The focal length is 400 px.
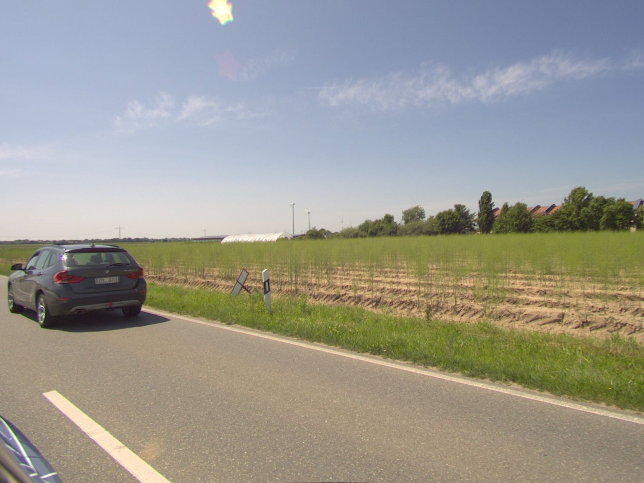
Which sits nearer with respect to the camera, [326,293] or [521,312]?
[521,312]

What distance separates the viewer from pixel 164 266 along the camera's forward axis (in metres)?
6.79

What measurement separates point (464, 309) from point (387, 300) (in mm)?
2105

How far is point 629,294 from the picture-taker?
9.89 metres

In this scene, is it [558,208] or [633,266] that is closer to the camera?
[633,266]

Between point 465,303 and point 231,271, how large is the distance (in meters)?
9.38

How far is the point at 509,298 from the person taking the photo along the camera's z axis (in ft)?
33.4

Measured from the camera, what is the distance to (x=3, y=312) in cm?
978

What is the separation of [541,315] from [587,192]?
83379 millimetres

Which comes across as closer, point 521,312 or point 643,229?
point 521,312

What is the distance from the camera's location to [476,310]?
867cm

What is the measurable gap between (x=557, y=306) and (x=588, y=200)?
81.8 m

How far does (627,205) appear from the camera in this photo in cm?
6979

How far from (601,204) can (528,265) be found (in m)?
74.4

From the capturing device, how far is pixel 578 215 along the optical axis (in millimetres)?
75888

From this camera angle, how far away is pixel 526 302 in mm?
9890

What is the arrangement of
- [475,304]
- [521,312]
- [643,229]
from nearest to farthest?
1. [521,312]
2. [475,304]
3. [643,229]

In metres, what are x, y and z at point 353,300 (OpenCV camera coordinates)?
(0.87, 1.60, 11.11)

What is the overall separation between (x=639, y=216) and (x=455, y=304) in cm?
8129

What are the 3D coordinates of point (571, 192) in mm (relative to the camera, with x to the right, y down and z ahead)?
(49042, -9395, 77340)

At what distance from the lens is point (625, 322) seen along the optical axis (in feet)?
22.6

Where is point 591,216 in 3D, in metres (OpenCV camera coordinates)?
(50.15, -4.52, 73.26)

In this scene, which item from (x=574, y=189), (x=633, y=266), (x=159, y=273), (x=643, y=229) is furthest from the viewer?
(x=574, y=189)
